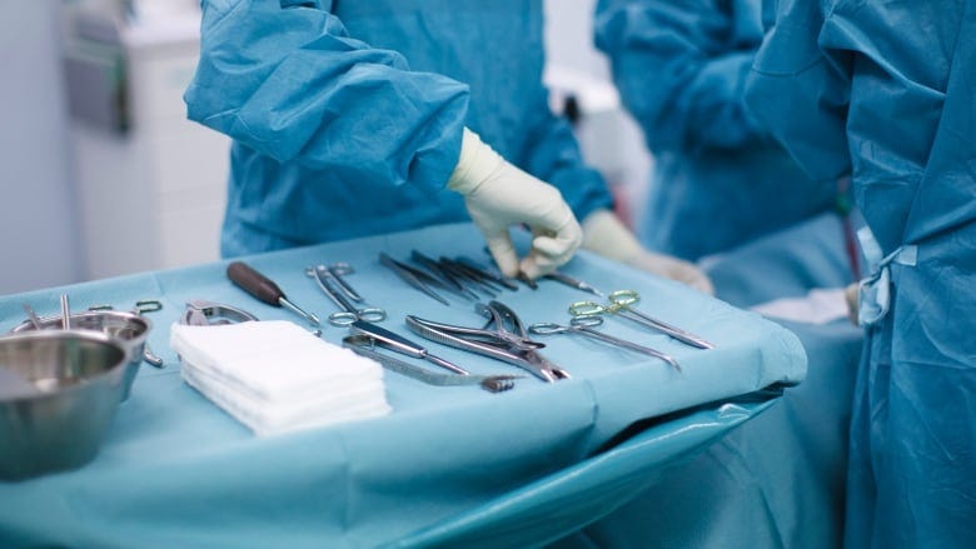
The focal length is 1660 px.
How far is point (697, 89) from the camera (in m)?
2.511
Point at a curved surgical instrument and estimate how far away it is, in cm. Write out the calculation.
Location: (598, 335)
Endpoints: (531, 325), (677, 362)
Size in the image = √((677 − 531)² + (362 − 325)²) = 151 px
Real size ≈ 15.6 cm
Depth = focal length × real size ÷ size in the image = 1660 × 15.6 ÷ 151 = 171.5 cm
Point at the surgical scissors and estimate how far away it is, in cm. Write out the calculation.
Location: (633, 314)
Endpoints: (576, 302), (713, 345)
Size in the image = √((713 − 576)² + (345 − 302)²) = 144 px
Real size ≈ 15.4 cm
Depth = focal length × real size ÷ size in the image = 1660 × 15.4 ÷ 144 = 177.5 cm
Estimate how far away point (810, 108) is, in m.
1.883
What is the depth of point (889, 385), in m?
1.817
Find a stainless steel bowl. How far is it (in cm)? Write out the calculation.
Location: (110, 327)
Endpoints: (16, 325), (144, 344)
Size in the image = √((144 − 16)² + (344 − 325)²) = 129 px
Real size ≈ 12.0 cm
Depth = focal length × real size ÷ size in the image = 1660 × 12.0 ÷ 129 = 154.4 cm
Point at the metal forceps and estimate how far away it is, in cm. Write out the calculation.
Location: (493, 340)
Endpoints: (407, 315), (568, 373)
Size in the image = √((568 − 407)² + (373 − 315)²) = 171 px
Real size ≈ 17.2 cm
Depth = focal length × real size ÷ size in the image = 1660 × 17.2 ÷ 171 = 167.0 cm
